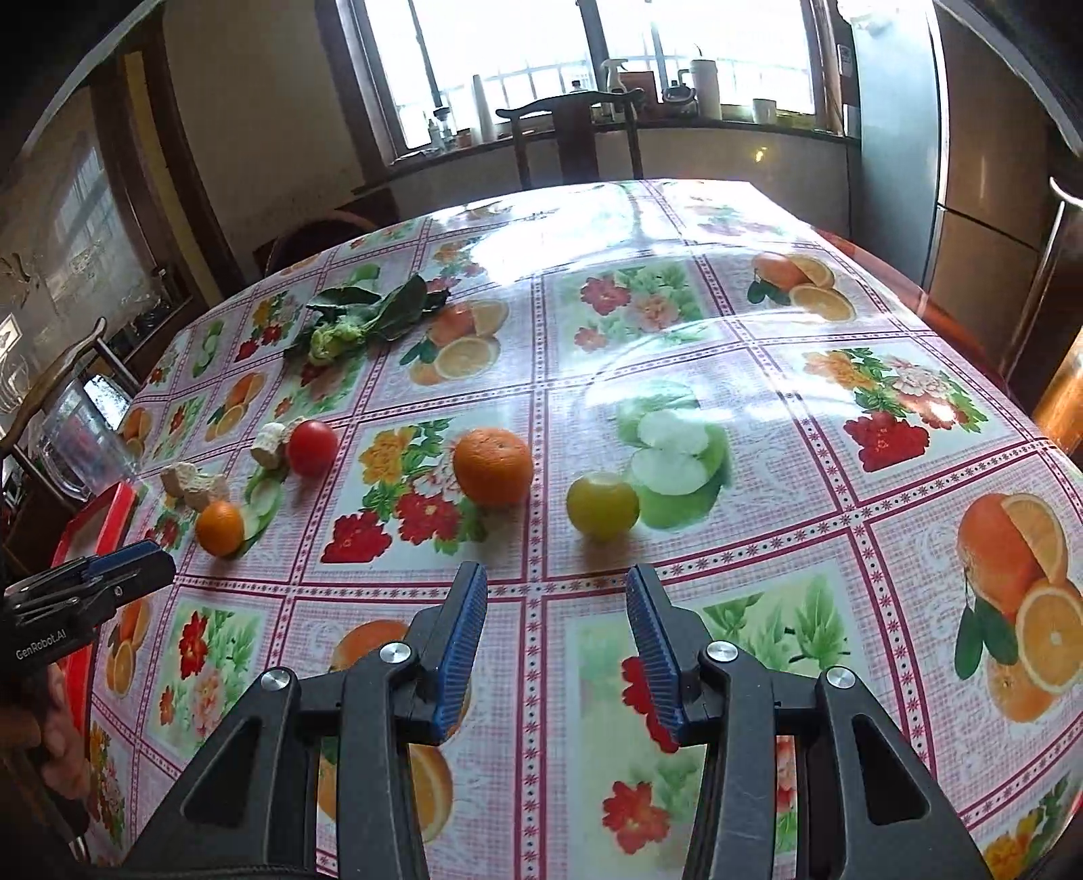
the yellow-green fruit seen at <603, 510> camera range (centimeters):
15
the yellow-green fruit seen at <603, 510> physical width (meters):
0.03
